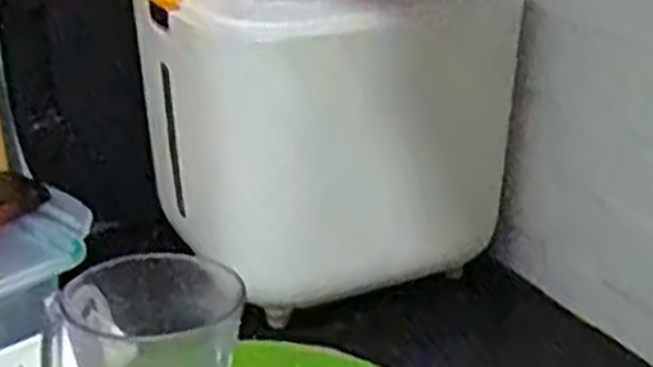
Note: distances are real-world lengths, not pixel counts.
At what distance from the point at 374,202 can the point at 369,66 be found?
0.11m

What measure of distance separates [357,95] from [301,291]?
0.16 metres

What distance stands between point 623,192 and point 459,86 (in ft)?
0.50

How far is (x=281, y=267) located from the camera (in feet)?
2.57

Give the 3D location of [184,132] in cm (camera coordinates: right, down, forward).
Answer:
(-10.8, -3.9, 75.2)

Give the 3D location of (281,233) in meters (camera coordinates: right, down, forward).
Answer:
(-0.035, 0.039, 0.779)

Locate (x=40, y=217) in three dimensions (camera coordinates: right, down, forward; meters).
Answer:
(-0.214, 0.026, 0.742)

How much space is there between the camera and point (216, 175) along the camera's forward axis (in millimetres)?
766

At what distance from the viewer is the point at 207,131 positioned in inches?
29.67

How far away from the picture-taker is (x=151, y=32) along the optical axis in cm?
79.7

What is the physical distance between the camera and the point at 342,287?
2.644ft

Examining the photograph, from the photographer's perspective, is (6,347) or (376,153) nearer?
(6,347)

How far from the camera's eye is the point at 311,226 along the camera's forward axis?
0.79 metres

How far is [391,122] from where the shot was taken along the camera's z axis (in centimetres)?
78.4

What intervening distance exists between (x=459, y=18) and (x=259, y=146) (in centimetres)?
18.3

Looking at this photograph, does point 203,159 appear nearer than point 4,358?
No

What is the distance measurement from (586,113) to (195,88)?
294 millimetres

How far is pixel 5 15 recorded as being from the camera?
834 millimetres

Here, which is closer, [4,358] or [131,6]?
[4,358]

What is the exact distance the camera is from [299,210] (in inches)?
30.70

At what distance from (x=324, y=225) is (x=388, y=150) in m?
0.08
